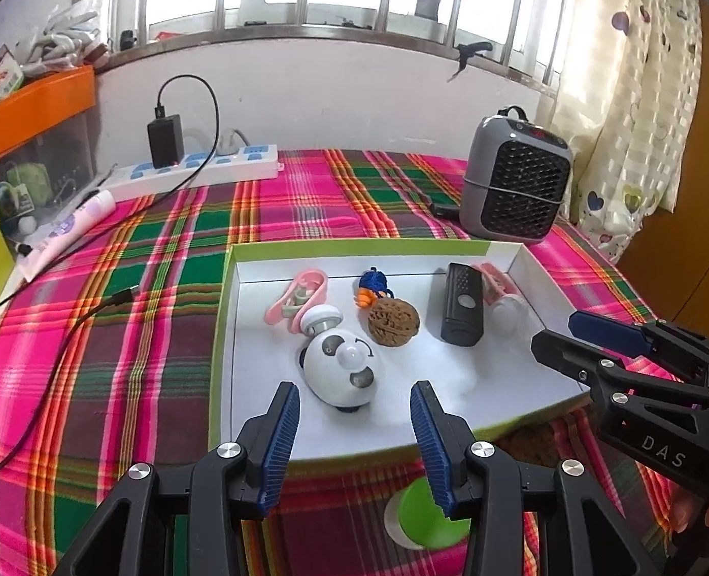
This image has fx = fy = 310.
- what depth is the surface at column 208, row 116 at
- Approx. 43.9 cm
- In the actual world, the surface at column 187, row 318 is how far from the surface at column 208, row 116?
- Approx. 42.7 cm
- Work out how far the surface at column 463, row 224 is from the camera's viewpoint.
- Approx. 30.8 cm
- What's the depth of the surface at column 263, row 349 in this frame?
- Approx. 18.1 cm
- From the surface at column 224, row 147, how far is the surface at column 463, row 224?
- Approx. 31.3 cm
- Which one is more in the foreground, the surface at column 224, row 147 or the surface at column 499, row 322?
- The surface at column 499, row 322
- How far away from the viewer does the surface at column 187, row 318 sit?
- Approx. 19.2 cm
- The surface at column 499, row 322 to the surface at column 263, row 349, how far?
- Approx. 16.3 cm
